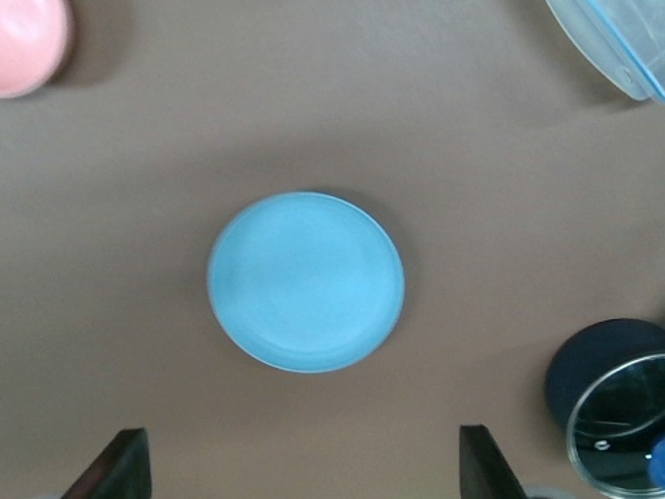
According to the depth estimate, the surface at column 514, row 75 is 49.3 centimeters from the camera.
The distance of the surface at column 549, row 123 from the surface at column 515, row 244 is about 12.6 centimeters.
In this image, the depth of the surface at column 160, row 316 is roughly 58.9 centimeters.
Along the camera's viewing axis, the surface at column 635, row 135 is 50.4 centimeters out.
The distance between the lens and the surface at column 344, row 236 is 54.9 centimeters.
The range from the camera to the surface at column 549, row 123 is 50.4 centimeters.
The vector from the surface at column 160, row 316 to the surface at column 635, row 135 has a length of 52.8 centimeters.
